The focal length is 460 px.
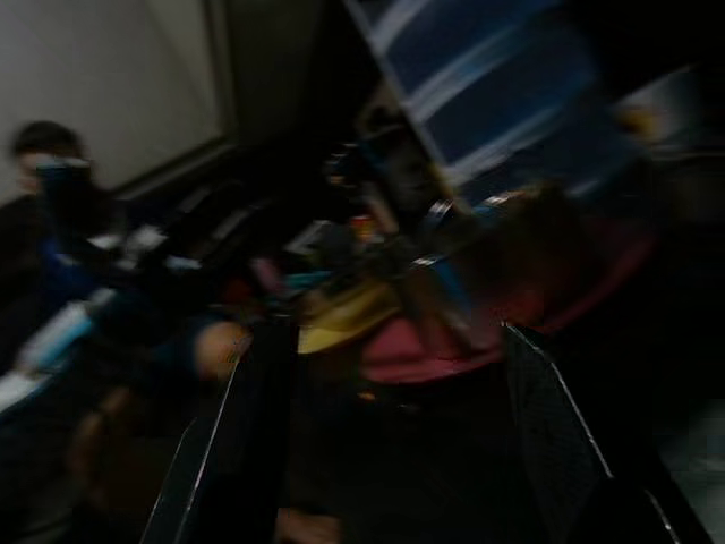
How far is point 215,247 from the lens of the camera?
12.28 inches

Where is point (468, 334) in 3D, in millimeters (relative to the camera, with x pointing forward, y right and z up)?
(276, 65, -43)

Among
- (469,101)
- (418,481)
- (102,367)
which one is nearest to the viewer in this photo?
(418,481)

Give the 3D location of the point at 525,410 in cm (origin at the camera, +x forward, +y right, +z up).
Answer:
(9.4, 3.4, -3.0)

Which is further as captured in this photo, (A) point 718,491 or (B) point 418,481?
(B) point 418,481

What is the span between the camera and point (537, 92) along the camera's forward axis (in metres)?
0.555

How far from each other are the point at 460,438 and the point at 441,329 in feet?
0.244

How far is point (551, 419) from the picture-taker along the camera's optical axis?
8.1 centimetres

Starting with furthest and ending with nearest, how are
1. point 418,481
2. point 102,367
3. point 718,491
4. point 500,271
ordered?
point 102,367 → point 500,271 → point 418,481 → point 718,491

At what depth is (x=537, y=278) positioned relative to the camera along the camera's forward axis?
268mm

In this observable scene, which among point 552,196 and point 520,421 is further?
point 552,196

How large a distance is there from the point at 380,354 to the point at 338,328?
158 mm

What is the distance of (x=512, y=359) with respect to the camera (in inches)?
4.00

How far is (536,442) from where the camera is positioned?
0.288 feet

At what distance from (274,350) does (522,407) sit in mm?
53

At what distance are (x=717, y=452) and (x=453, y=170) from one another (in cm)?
49.6

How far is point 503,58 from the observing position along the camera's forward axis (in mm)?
552

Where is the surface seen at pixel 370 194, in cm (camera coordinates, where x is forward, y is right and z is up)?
(92.5, 2.0, 14.0)

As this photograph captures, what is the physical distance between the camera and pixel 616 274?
0.821 ft

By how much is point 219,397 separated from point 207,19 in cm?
116.3

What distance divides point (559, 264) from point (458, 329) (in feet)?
0.231

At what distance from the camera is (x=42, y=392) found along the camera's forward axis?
332 mm

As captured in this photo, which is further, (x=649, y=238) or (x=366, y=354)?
(x=366, y=354)
